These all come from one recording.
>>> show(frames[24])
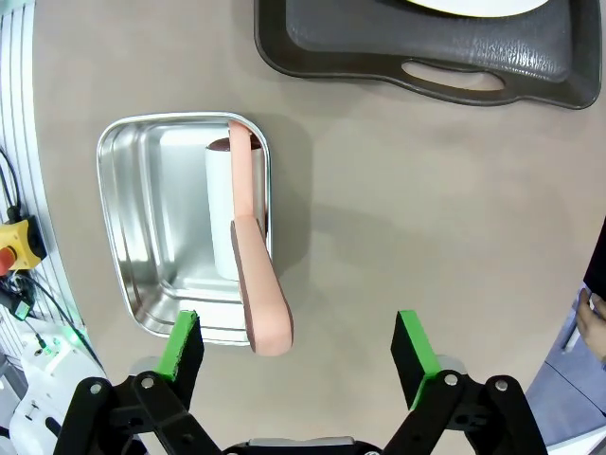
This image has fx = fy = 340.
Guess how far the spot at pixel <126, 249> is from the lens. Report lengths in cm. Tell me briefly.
25.2 centimetres or so.
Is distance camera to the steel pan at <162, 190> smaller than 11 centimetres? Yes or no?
no
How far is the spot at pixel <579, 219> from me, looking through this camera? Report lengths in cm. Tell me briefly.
Roughly 27.2 centimetres from the viewpoint.
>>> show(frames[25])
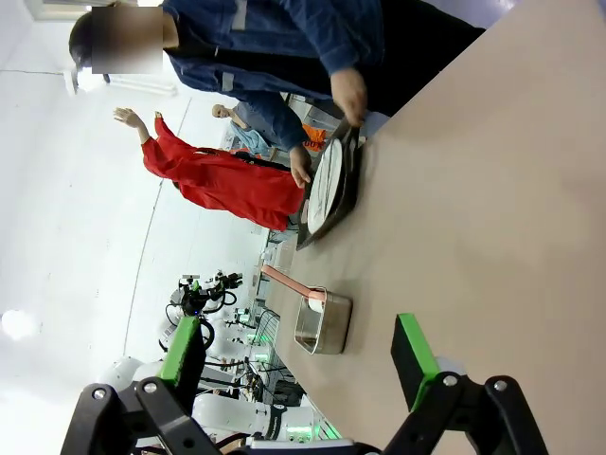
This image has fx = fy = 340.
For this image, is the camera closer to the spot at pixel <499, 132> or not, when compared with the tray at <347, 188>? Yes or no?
yes
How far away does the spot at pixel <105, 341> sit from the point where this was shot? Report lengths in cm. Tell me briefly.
I'd say 401.1 centimetres.
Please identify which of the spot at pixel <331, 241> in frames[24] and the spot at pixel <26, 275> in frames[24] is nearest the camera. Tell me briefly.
It looks like the spot at pixel <331, 241> in frames[24] is nearer.
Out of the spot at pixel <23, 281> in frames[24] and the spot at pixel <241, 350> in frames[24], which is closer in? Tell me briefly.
The spot at pixel <241, 350> in frames[24], by the look of it.
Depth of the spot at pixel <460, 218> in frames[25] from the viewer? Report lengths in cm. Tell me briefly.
Estimated at 36.1 centimetres.
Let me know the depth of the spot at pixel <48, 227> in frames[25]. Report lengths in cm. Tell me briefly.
I'd estimate 379.1 centimetres.
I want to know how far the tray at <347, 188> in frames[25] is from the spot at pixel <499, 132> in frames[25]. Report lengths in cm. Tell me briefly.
46.4 centimetres or so.
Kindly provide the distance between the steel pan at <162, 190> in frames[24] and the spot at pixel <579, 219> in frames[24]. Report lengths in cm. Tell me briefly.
About 40.5 centimetres apart.
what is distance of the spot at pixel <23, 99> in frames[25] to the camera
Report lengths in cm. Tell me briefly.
Maybe 360.4 centimetres.
